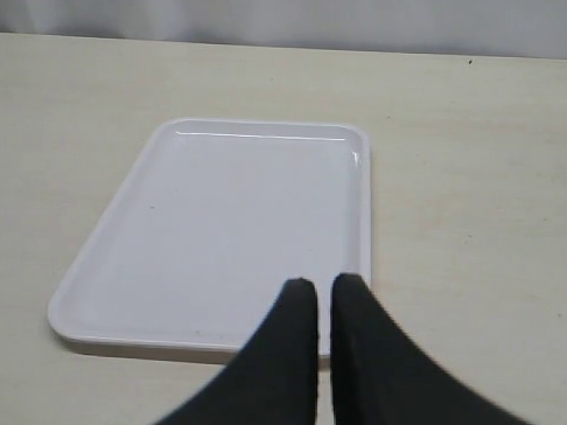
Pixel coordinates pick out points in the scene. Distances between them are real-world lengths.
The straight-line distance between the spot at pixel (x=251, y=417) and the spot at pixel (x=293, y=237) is 14.0 in.
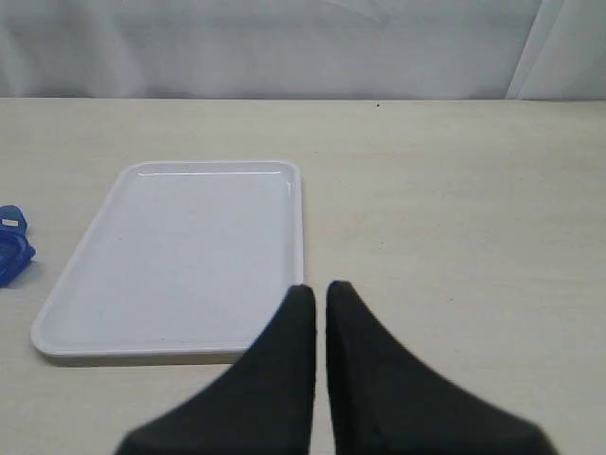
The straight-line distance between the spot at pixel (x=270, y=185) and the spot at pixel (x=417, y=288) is 8.1 in.
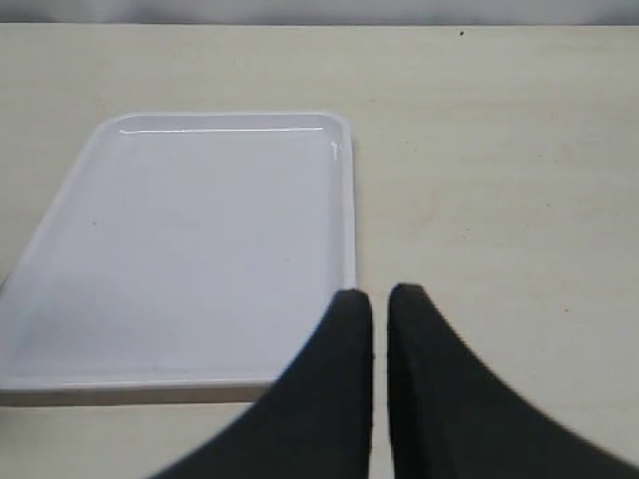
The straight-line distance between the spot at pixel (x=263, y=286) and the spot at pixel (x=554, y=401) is 6.8 in.
